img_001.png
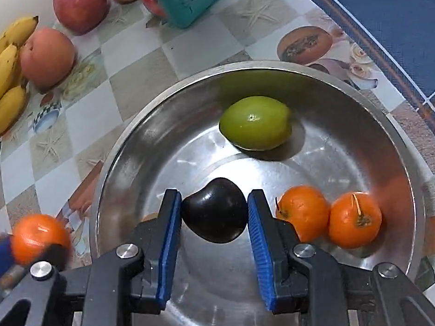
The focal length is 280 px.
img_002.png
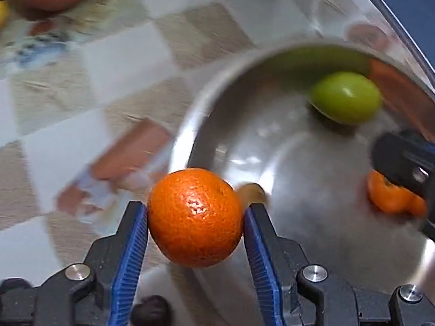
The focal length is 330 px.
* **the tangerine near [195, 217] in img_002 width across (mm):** 36
